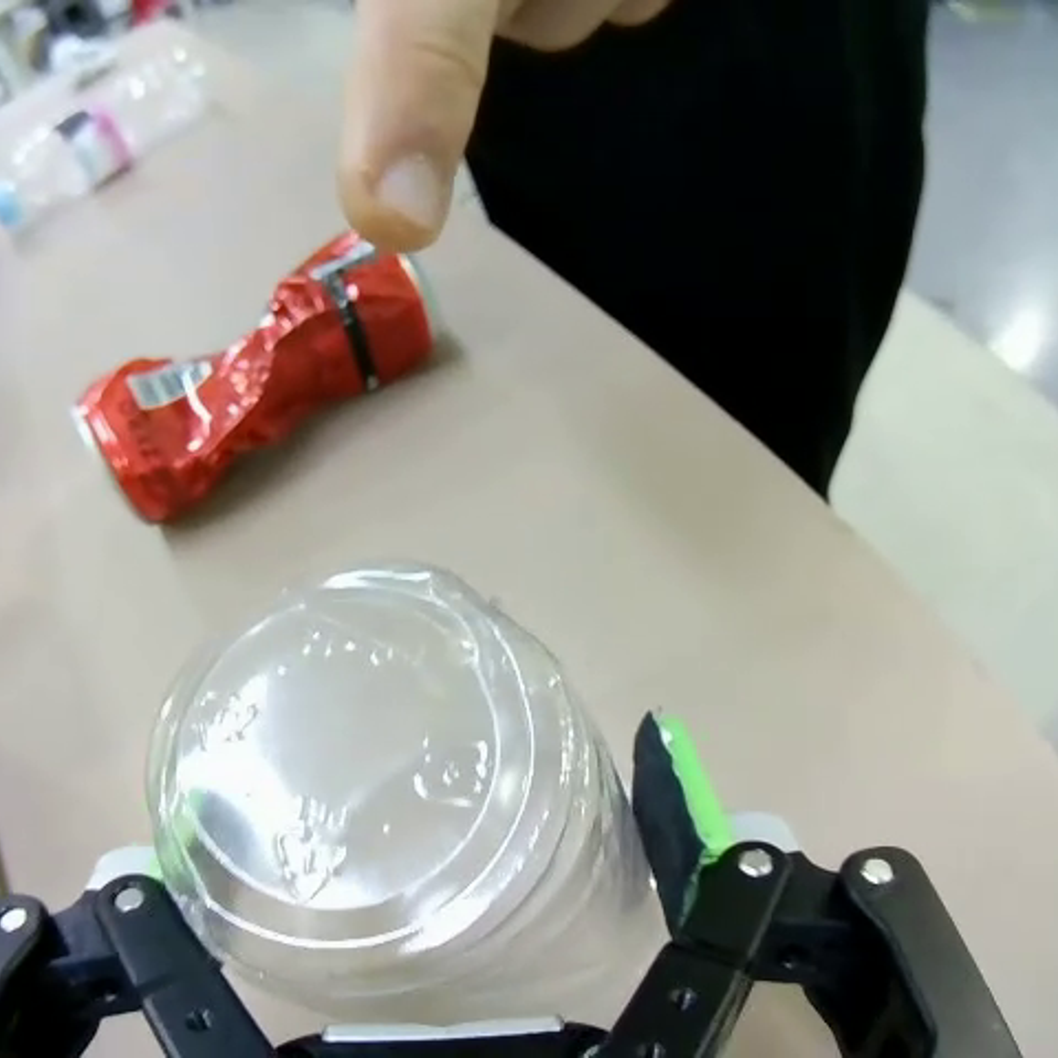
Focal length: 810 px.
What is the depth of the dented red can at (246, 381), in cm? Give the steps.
Physical span ≈ 11.7 cm
Edge pixels: (108, 468), (418, 274)
Apparent span = √((418 − 108)² + (468 − 274)²) = 366 px
Depth = focal length × physical span / apparent span = 810 × 11.7 / 366 = 25.9 cm
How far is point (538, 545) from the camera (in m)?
0.23
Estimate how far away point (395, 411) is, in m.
0.28
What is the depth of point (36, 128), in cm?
64.4
